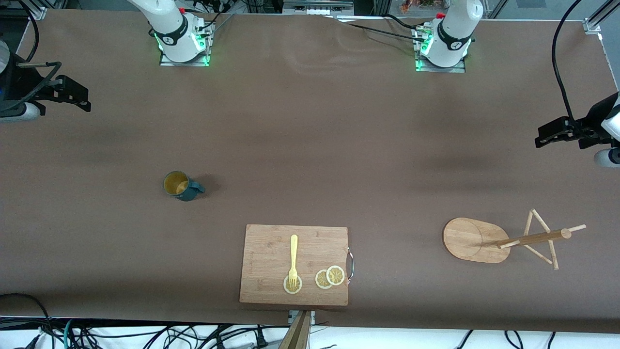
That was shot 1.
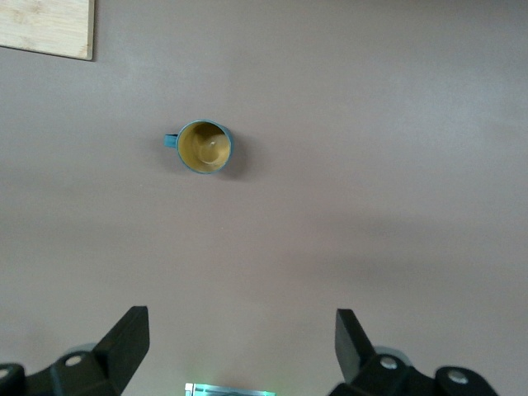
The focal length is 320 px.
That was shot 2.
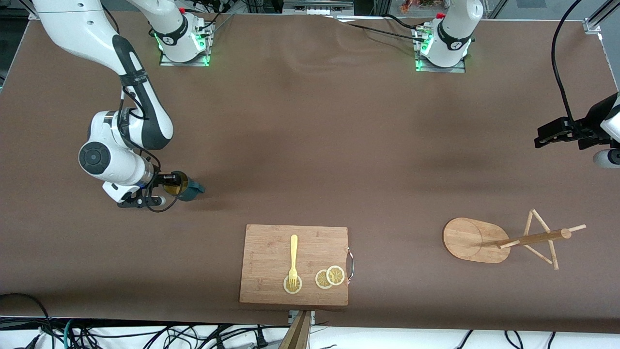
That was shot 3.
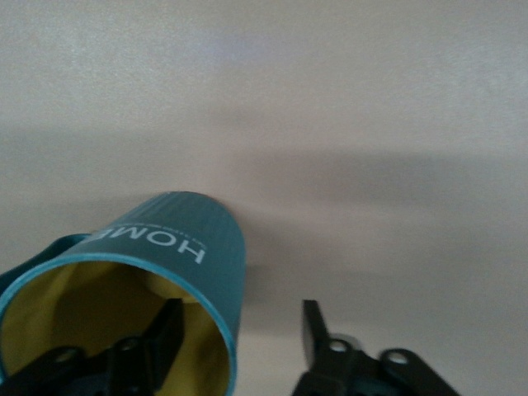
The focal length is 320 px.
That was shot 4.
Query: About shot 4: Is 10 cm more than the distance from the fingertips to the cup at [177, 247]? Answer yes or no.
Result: Yes.
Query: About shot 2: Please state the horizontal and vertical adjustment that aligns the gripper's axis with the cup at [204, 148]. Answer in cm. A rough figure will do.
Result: Left by 10 cm, then up by 10 cm.
